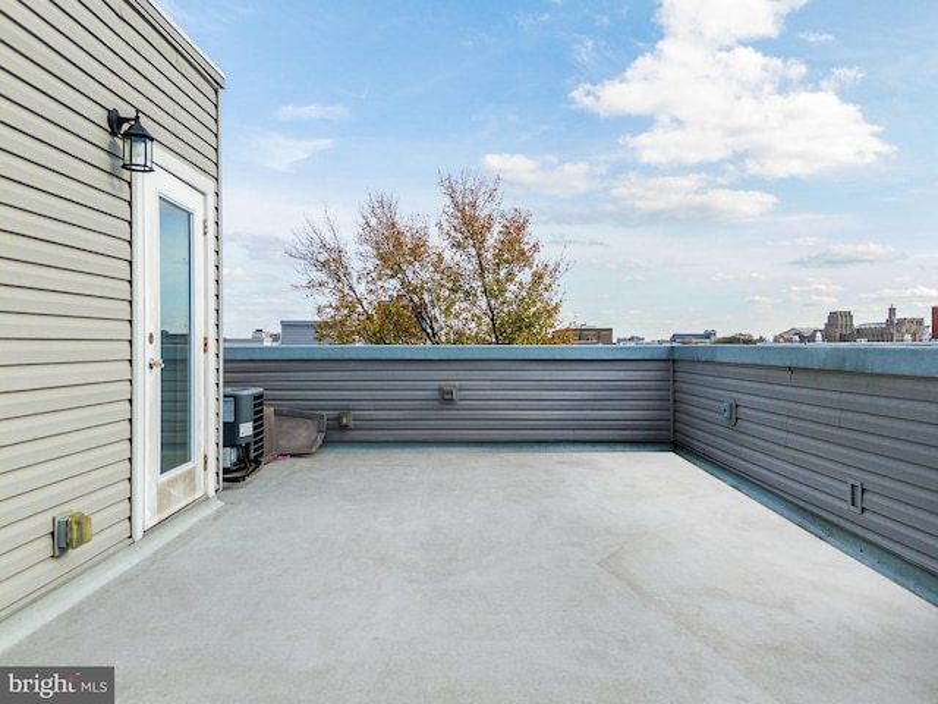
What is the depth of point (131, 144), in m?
2.545
